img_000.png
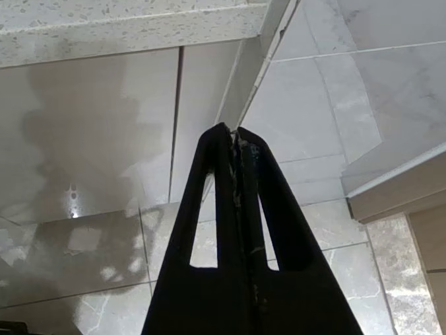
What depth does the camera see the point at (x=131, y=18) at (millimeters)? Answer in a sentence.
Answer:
In this image, the depth of the point at (x=131, y=18) is roughly 266 millimetres.
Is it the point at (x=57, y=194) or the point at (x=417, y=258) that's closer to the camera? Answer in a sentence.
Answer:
The point at (x=57, y=194) and the point at (x=417, y=258) differ in depth, and the closer of them is the point at (x=57, y=194).
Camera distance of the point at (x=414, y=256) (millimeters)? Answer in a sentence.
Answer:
In camera coordinates, the point at (x=414, y=256) has a depth of 1119 millimetres.
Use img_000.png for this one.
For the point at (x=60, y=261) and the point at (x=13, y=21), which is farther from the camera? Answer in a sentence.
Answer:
Between the point at (x=13, y=21) and the point at (x=60, y=261), the one that lies farther from the camera is the point at (x=60, y=261).
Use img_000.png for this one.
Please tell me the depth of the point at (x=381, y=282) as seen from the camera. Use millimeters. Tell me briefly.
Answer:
The scene depth at the point at (x=381, y=282) is 1098 millimetres.
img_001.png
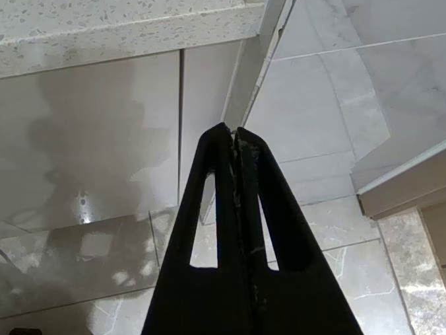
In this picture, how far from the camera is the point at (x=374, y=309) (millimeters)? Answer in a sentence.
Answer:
Seen from the camera, the point at (x=374, y=309) lies at a depth of 1080 millimetres.
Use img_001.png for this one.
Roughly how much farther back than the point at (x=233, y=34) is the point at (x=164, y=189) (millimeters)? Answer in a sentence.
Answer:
Measured from the camera, the point at (x=164, y=189) sits behind the point at (x=233, y=34) by 524 millimetres.
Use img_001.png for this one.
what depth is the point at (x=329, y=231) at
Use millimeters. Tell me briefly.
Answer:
The point at (x=329, y=231) sits 1108 millimetres from the camera.
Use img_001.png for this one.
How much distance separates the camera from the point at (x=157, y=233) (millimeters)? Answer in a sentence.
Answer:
The point at (x=157, y=233) lies at roughly 1012 millimetres from the camera.
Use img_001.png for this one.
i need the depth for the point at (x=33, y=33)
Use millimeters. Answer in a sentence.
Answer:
The camera sees the point at (x=33, y=33) at a depth of 257 millimetres.
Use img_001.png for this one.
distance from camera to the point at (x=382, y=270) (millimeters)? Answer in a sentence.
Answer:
The image puts the point at (x=382, y=270) at a depth of 1104 millimetres.
